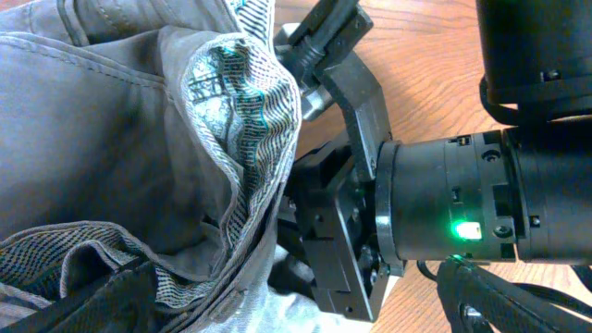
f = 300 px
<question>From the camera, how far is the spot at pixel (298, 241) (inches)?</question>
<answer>6.6 inches</answer>
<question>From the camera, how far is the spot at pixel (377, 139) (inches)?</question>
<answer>5.5 inches</answer>
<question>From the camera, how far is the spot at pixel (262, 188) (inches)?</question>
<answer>4.9 inches</answer>
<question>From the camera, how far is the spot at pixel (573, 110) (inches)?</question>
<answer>3.9 inches</answer>
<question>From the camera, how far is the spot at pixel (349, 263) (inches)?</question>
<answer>4.8 inches</answer>
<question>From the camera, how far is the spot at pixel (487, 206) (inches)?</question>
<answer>4.4 inches</answer>
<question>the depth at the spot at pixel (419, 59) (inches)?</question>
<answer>14.8 inches</answer>
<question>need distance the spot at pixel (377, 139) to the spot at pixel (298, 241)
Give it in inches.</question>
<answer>2.8 inches</answer>
